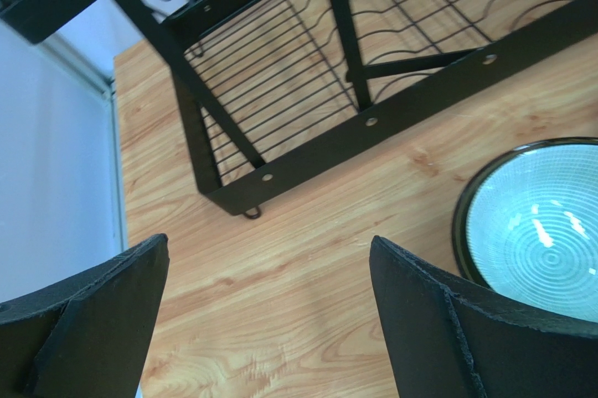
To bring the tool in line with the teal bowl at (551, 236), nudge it right.
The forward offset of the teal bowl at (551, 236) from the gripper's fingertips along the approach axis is 0.046m.
